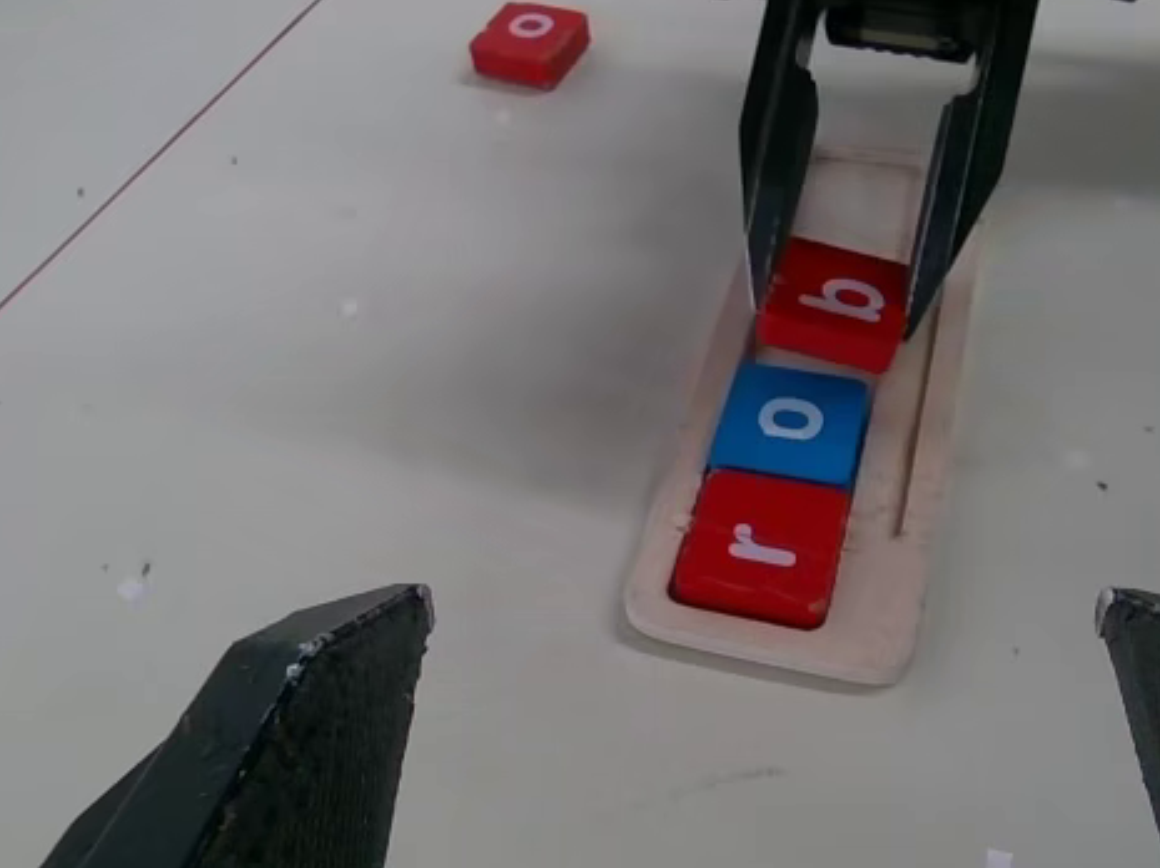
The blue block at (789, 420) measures 1.2 in across.
